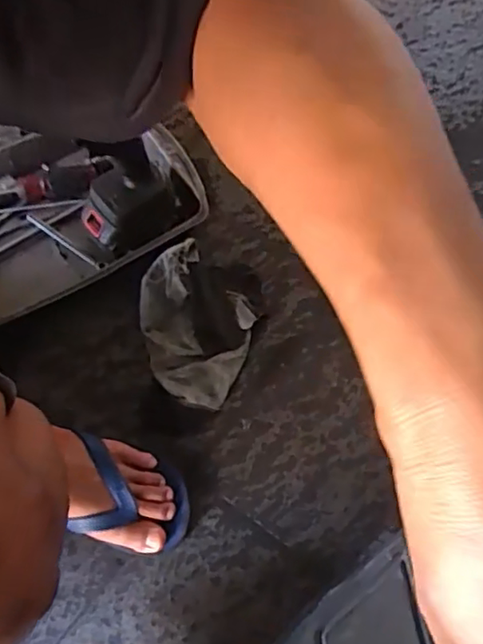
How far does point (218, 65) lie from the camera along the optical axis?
0.26 metres

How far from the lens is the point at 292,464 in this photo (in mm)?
673

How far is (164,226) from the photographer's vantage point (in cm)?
76.4

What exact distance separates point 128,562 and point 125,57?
52.0 cm

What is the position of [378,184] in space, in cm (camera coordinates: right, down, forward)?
(4.5, -4.4, 20.8)

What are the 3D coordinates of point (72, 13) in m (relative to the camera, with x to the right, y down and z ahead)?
(-0.060, -0.109, 0.234)

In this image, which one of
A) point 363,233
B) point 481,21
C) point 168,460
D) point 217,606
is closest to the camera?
point 363,233

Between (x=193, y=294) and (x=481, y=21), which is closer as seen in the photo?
(x=193, y=294)

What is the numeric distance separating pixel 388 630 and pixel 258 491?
1.085 feet

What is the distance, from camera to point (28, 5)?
229mm

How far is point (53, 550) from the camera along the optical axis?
30.3cm

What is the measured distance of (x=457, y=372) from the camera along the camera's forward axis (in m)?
0.17

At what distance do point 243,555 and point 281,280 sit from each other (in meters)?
0.33

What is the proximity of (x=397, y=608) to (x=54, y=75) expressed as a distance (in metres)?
0.32

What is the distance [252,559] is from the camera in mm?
623

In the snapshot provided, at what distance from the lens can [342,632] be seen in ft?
1.09

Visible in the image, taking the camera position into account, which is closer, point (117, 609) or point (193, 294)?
point (117, 609)

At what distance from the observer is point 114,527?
0.61 metres

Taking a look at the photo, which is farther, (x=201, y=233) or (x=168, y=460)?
(x=201, y=233)

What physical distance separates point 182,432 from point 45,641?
0.824 ft

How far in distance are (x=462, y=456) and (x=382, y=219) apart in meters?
0.08

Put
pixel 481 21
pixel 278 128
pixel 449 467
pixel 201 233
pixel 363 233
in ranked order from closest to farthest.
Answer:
pixel 449 467 → pixel 363 233 → pixel 278 128 → pixel 201 233 → pixel 481 21

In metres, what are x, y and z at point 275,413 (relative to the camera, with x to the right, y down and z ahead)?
(0.039, 0.106, 0.699)
